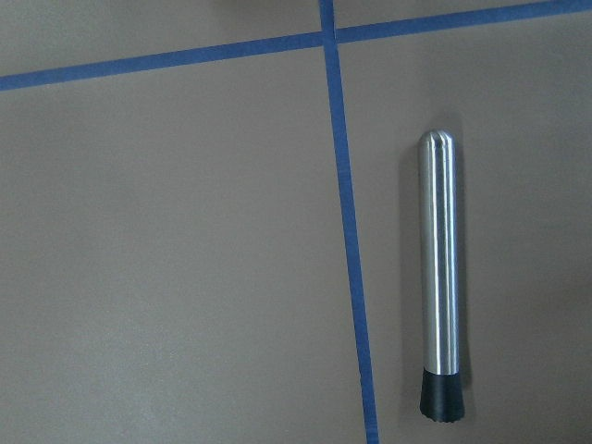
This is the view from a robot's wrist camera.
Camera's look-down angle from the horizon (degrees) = 81
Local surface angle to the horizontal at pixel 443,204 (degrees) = 3
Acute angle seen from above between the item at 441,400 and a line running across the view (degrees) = 87
